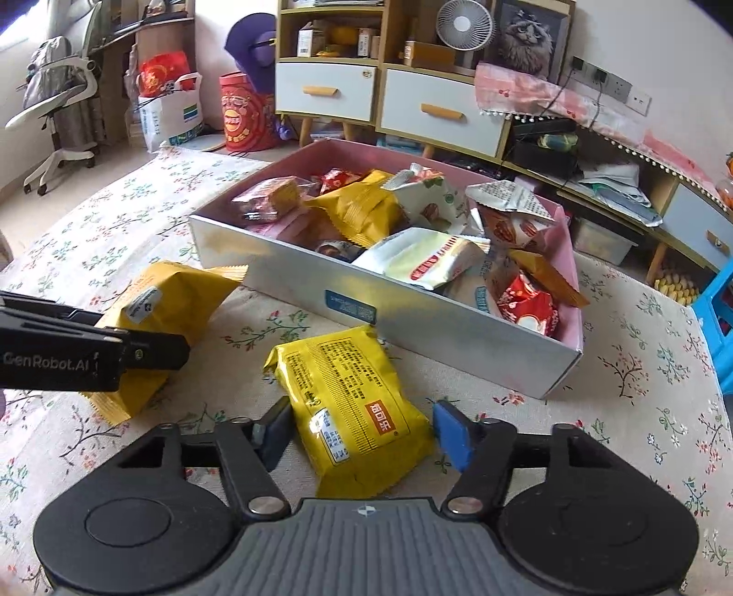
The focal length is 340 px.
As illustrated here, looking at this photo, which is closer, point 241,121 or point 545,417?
point 545,417

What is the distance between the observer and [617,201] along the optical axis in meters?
0.739

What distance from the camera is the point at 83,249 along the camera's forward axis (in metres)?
0.253

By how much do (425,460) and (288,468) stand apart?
0.212ft

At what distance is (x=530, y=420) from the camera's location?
0.569 ft

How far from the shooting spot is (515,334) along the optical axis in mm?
158

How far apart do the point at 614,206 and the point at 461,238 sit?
0.866 m

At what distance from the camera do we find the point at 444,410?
0.405 feet

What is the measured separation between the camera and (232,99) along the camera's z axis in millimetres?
1067

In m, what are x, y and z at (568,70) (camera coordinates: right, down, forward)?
(0.656, -0.830, 0.734)

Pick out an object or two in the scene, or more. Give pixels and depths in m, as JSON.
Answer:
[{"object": "table stand drawers", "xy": [380, 101], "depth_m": 0.872}, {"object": "yellow snack packet", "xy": [352, 404], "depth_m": 0.132}, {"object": "red tin", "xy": [242, 119], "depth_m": 1.133}]

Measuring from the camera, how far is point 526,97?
69.4 cm

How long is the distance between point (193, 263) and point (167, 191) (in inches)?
6.71

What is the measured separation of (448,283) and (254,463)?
153 millimetres

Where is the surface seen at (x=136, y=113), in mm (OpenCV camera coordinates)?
(-1224, -1118, 1226)

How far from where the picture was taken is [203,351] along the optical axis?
18.6cm

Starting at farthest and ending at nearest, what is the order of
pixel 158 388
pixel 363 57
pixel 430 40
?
pixel 363 57 > pixel 430 40 > pixel 158 388

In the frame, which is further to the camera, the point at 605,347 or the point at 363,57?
the point at 363,57
